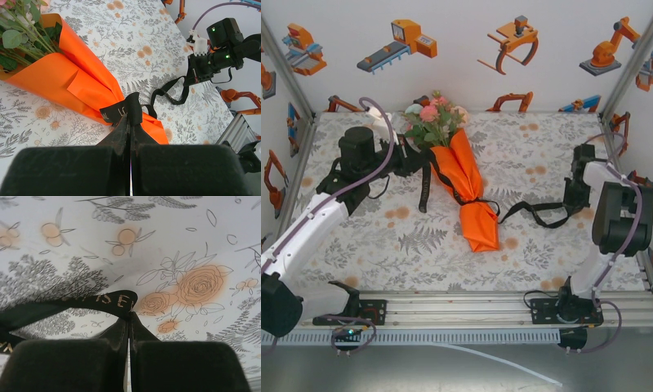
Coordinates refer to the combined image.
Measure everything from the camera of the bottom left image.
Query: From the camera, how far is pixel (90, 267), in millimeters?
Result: Around 118mm.
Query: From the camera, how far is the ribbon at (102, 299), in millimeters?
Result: Around 138mm.
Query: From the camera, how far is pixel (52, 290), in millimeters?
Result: Around 128mm.
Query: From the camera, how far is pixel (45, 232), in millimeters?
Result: Around 99mm.
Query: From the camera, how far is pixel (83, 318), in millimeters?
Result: Around 152mm.
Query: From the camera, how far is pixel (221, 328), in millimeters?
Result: Around 182mm.
